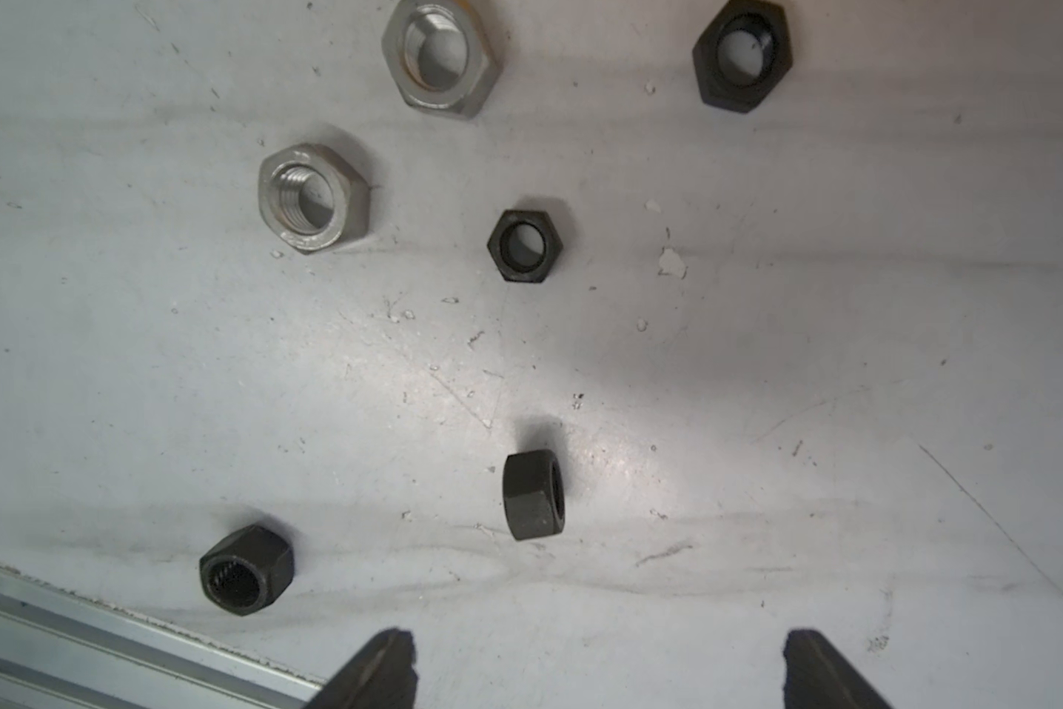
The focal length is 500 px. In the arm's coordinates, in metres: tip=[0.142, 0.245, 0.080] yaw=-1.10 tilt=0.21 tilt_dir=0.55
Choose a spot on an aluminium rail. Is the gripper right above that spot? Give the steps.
Aluminium rail: at (101, 644)
Spot straight below the gripper: (607, 483)
Gap right in the image ≈ -0.190 m
Gap up in the image ≈ -0.066 m
Image right, in the arm's axes = (cos(yaw), sin(yaw)) = (cos(-1.10), sin(-1.10)) = (0.454, -0.891)
Image up, in the arm's axes = (-sin(yaw), cos(yaw)) = (0.891, 0.454)
Move = gap right · image right + gap up · image up = -0.190 · (0.454, -0.891) + (-0.066) · (0.891, 0.454) = (-0.145, 0.139) m
New position = tip + move = (0.142, 0.245) + (-0.145, 0.139) = (-0.003, 0.384) m
Distance to move = √((-0.145)² + 0.139²) = 0.201 m
Lined up (within 0.02 m)? 0.201 ≥ 0.02, so no
